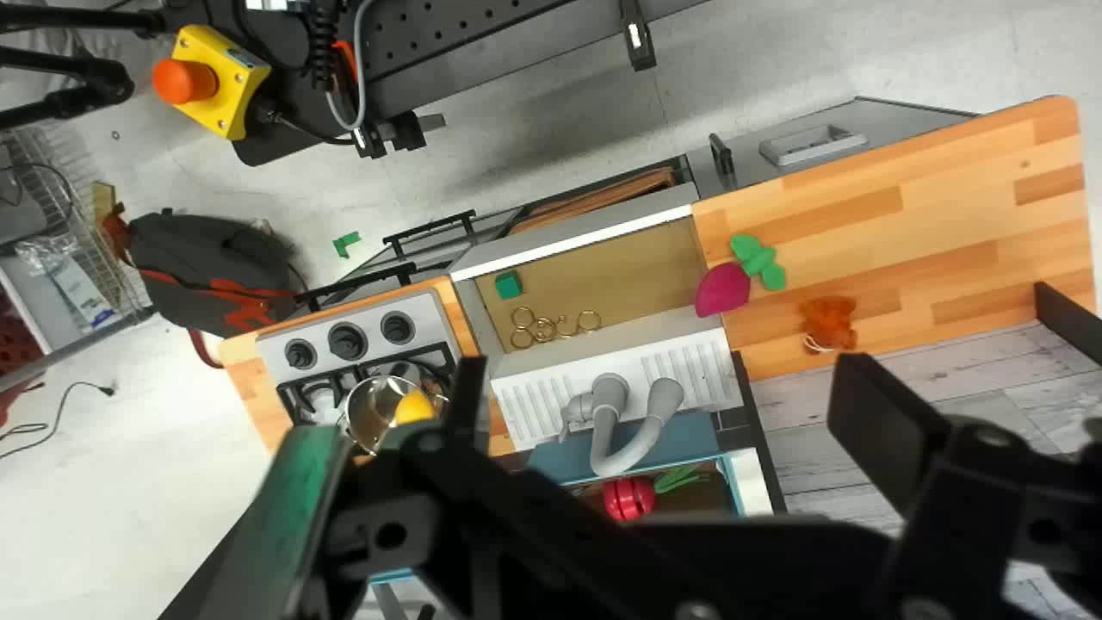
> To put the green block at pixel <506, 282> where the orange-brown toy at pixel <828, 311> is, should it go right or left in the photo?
Right
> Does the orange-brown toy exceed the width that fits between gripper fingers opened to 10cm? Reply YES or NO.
NO
